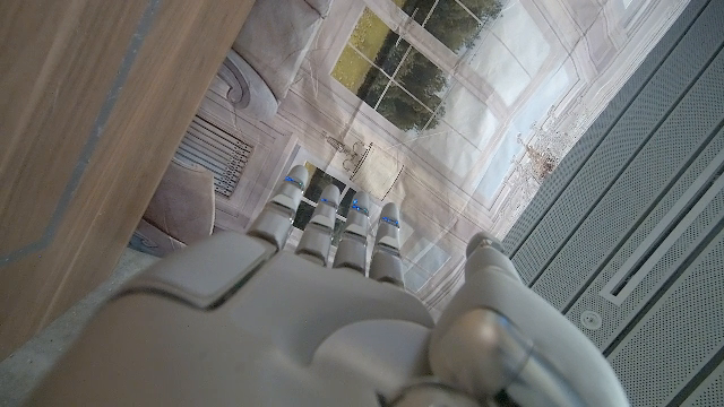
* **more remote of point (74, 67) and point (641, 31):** point (641, 31)
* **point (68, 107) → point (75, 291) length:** 39.9 cm
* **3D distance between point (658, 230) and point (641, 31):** 84.6 cm
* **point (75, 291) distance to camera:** 46.7 cm
